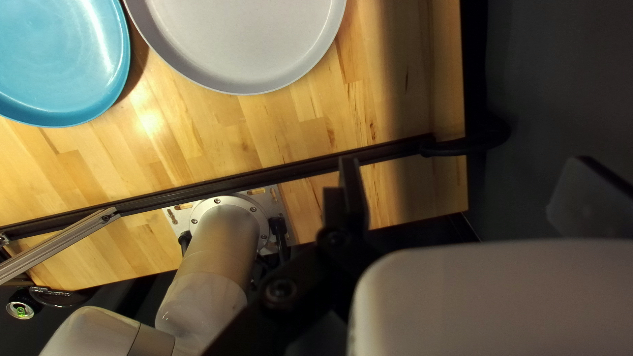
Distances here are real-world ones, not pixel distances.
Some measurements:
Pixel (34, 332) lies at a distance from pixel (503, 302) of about ninety-nine centimetres.
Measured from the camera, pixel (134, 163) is fifty-one centimetres away.
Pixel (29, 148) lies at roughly fifty centimetres from the camera.
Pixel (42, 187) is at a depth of fifty-three centimetres.
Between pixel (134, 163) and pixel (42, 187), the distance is fifteen centimetres.
